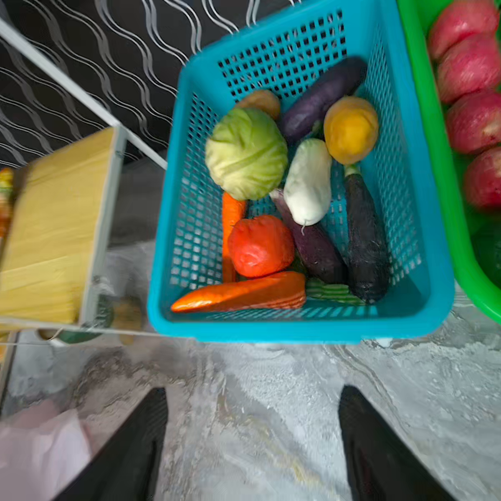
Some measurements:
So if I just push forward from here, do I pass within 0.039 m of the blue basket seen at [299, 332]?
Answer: No.
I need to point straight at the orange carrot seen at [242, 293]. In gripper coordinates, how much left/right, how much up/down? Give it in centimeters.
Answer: Left by 0.7 cm and down by 8.3 cm.
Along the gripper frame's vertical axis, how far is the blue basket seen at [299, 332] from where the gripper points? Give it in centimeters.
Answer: Down by 6.8 cm.
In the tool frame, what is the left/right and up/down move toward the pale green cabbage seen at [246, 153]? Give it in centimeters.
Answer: Left by 0.2 cm and up by 3.3 cm.
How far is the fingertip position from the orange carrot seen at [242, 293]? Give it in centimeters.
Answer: Approximately 19.0 cm.
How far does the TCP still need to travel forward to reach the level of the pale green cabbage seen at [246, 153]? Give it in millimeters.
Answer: Approximately 248 mm.
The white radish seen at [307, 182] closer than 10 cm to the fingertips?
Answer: No.
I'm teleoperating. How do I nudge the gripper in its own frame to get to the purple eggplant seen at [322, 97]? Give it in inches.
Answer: Right by 3.5 in, up by 3.3 in and forward by 12.6 in.
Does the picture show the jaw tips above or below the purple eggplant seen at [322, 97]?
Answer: Below.
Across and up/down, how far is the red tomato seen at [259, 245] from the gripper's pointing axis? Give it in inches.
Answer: Right by 0.4 in and down by 1.7 in.
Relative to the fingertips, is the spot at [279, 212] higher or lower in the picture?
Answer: Higher.
